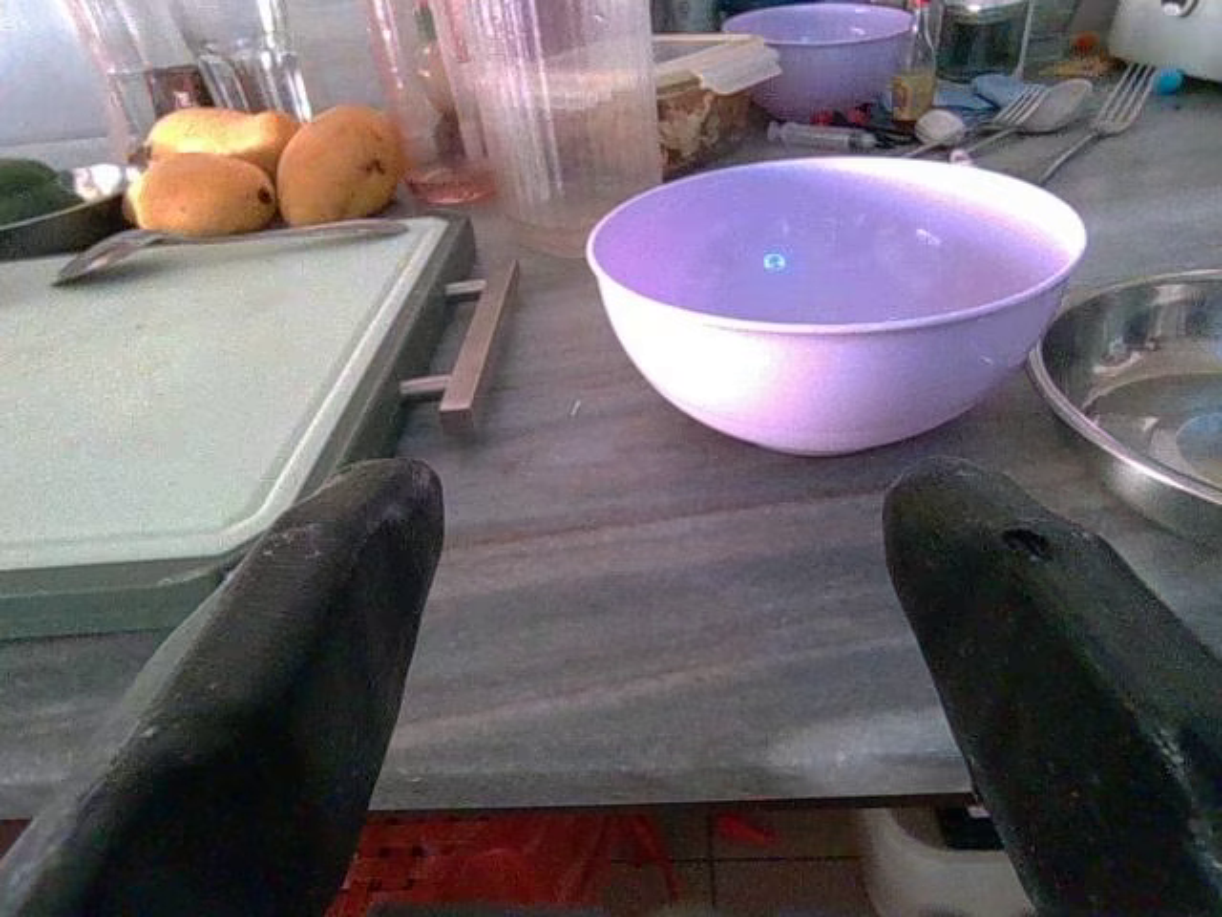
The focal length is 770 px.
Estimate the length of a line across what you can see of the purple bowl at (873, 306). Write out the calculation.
Real size ≈ 11.3 cm
Opposite edges: (604, 306), (1058, 306)
Size in pixels = 1058 - 604 = 454 px
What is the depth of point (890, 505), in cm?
9.8
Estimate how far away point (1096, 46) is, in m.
0.627
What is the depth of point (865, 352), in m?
0.173
